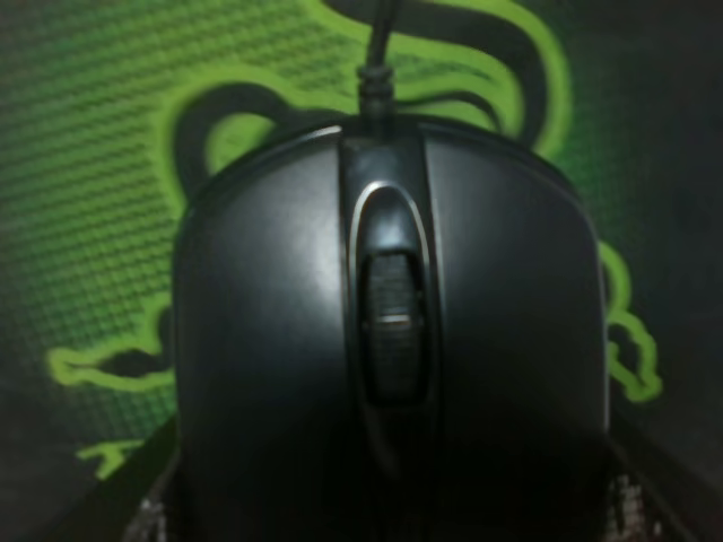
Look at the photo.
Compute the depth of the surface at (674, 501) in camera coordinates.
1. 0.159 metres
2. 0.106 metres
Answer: 2.
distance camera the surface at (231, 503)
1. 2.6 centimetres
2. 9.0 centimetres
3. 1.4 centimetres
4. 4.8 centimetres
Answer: 2.
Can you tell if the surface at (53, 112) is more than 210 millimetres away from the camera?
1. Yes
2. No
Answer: 2.
